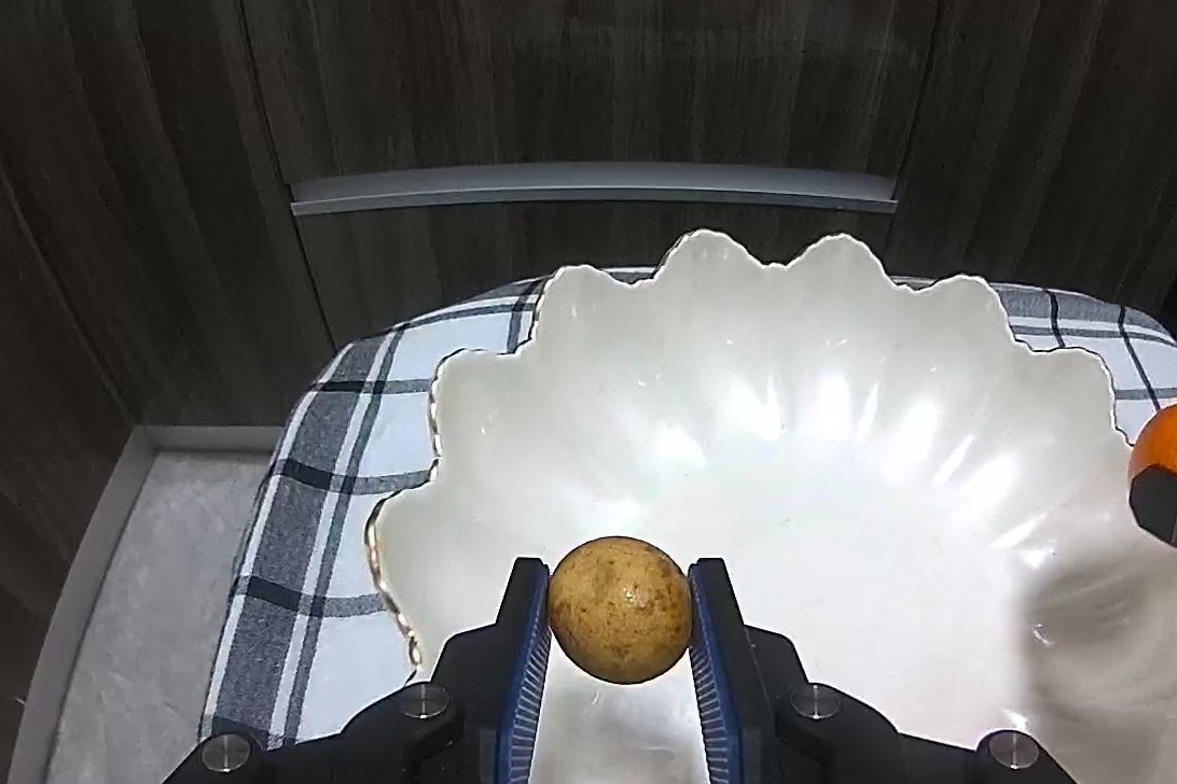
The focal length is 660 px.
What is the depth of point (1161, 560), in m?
0.180
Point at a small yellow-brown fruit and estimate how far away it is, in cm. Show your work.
Location: (615, 592)
Edge pixels: (619, 536), (619, 683)
Size in the image = 683 − 536 = 147 px
Real size ≈ 2.6 cm
Depth = focal length × real size / size in the image = 660 × 2.6 / 147 = 11.7 cm
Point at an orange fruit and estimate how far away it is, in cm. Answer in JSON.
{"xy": [1173, 432], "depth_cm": 13.7}
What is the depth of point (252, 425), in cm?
79.8
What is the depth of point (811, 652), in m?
0.208
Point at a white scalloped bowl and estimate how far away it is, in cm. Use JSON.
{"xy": [909, 486], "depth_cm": 25.9}
